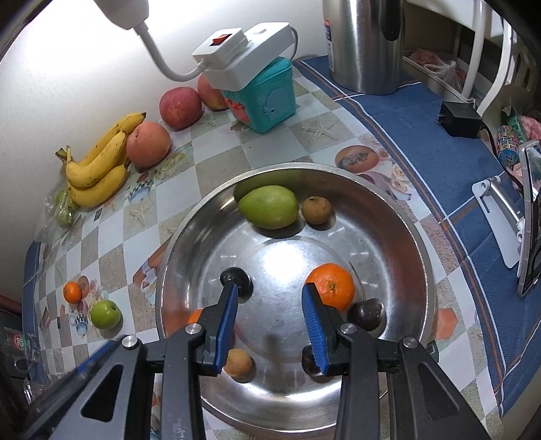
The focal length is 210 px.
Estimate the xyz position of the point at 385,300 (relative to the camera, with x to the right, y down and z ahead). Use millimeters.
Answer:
(99, 67, 155)

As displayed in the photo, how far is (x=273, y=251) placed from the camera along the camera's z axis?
0.199 meters

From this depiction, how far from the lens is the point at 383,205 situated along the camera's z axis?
0.163 m

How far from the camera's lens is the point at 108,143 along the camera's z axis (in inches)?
10.33

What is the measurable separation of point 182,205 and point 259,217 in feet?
0.379

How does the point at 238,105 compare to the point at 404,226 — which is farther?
the point at 238,105

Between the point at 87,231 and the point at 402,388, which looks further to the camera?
the point at 87,231

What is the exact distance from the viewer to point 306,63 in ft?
1.135

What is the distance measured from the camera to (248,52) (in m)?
0.164

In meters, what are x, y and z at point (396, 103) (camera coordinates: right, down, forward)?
(0.195, -0.184, 0.254)

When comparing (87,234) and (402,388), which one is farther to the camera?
(87,234)

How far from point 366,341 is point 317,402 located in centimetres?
12.0

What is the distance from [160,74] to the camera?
0.955 ft

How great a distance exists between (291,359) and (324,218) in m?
0.126

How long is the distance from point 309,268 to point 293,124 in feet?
0.626

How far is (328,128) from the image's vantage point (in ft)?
0.822

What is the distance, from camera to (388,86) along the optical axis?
257mm

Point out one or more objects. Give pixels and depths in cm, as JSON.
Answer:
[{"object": "metal basin", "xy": [418, 245], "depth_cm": 13.8}]
